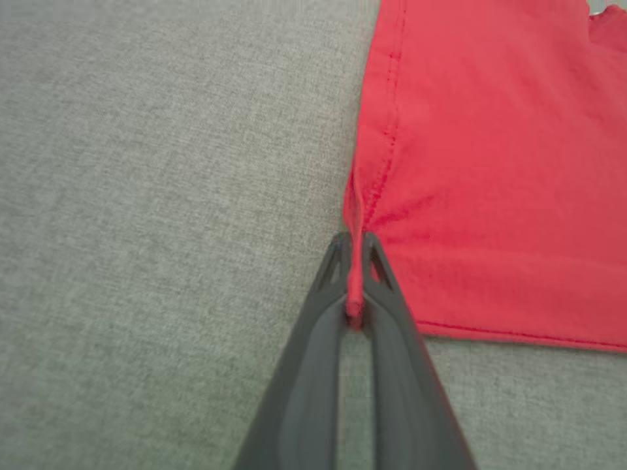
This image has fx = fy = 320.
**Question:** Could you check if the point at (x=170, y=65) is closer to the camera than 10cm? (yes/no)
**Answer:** no

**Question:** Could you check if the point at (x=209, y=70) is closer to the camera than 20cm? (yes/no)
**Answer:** yes

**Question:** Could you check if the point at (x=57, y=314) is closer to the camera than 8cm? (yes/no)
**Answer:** no

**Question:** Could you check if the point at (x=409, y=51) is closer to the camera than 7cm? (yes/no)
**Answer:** no

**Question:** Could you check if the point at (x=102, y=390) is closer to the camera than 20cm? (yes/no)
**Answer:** yes

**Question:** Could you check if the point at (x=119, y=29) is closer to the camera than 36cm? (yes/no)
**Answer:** yes

